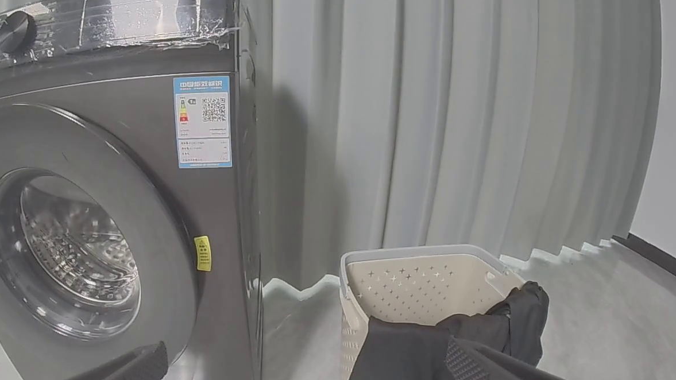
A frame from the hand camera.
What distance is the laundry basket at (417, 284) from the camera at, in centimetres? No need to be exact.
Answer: 71
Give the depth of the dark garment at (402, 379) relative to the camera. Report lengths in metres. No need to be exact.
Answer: 0.44
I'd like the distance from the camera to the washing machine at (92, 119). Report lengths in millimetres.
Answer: 325
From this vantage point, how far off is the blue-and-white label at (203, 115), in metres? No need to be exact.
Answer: 0.34
